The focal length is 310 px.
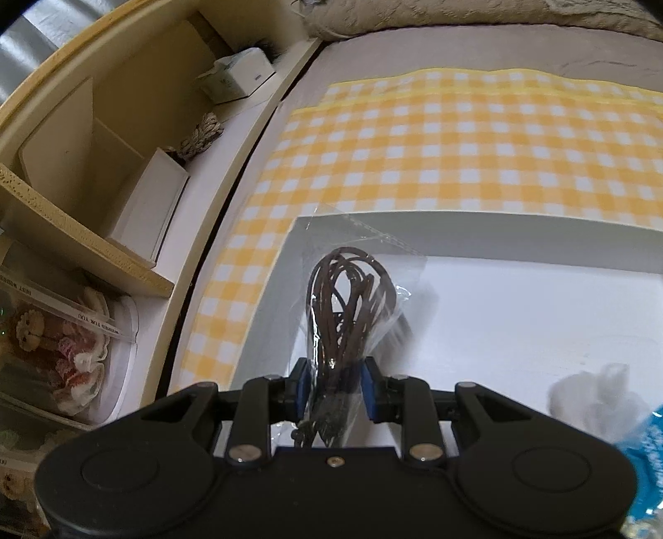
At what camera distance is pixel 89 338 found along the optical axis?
263 mm

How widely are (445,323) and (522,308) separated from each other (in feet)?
0.185

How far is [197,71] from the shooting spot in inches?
21.12

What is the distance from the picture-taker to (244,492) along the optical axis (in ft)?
0.145

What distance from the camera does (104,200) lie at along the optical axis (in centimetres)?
37.5

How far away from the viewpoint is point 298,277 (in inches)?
9.45

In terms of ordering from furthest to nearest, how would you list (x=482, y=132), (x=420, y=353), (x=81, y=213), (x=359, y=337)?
1. (x=81, y=213)
2. (x=482, y=132)
3. (x=420, y=353)
4. (x=359, y=337)

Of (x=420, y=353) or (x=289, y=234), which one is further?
(x=289, y=234)

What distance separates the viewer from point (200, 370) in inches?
10.26

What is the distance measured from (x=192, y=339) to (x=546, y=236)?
318 mm

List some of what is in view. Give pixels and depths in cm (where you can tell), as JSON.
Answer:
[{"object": "yellow checked cloth", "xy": [455, 138], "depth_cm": 27.9}, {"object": "tray", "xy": [475, 229], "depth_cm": 19.0}, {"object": "blue packet", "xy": [650, 449]}]

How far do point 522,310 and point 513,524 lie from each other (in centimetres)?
18.2

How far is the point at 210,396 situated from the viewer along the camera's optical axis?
81 mm

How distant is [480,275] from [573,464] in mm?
180

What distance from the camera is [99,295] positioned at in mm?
298

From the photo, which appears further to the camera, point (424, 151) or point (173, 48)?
point (173, 48)

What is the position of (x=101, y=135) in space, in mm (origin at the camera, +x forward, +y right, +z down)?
(314, -355, -226)

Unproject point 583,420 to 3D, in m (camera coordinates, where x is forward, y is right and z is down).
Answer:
(0.113, 0.128, 0.070)
